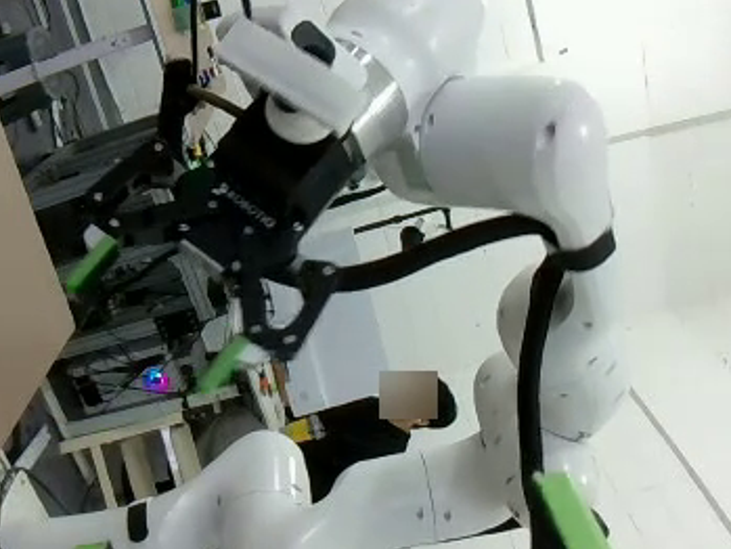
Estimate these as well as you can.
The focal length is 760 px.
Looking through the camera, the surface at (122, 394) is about 2.58 metres away.
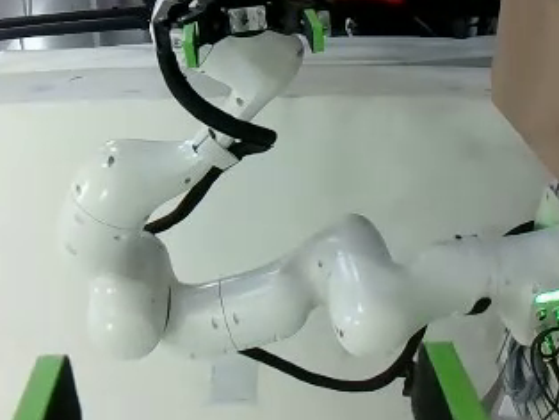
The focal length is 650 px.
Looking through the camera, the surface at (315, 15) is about 0.54 metres away.
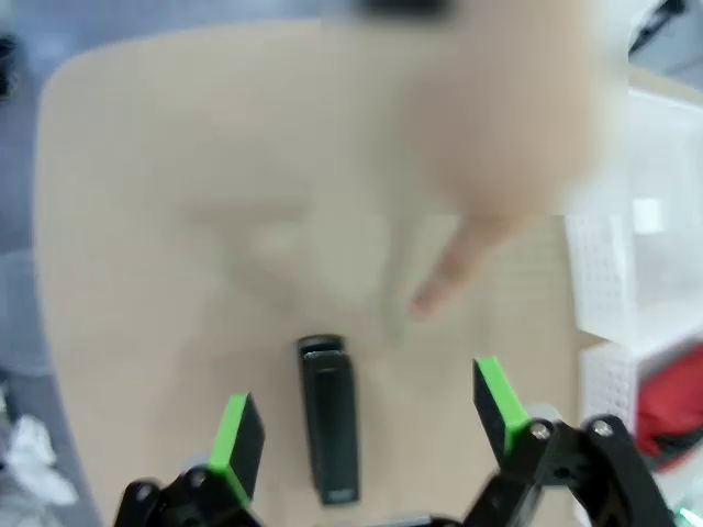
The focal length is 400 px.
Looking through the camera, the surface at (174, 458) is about 0.22 metres away.
